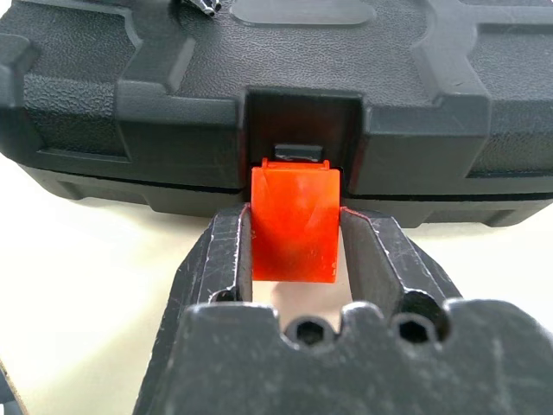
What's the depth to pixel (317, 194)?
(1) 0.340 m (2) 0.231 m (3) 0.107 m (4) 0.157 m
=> 3
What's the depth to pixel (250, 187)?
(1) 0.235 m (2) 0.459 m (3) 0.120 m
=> 3
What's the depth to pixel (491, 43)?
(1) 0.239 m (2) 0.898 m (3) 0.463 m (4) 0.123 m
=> 4
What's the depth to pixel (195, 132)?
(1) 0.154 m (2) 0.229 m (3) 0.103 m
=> 3
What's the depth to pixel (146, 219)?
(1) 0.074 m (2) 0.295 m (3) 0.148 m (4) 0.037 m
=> 3
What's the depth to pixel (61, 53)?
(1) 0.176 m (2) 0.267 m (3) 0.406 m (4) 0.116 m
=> 4
